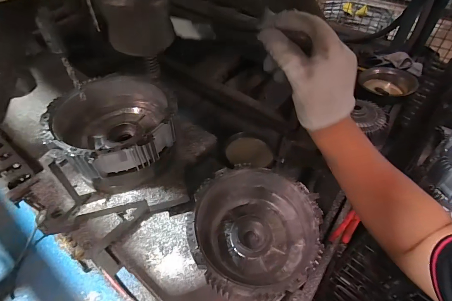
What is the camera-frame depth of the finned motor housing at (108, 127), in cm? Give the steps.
Edge pixels: (41, 134), (175, 134)
Real size parallel to the image plane ≈ 23.1 cm
Size in the image = 175 - 41 = 134 px
Focal length ≈ 260 px
Depth = focal length × real size / size in the image = 260 × 23.1 / 134 = 44.8 cm
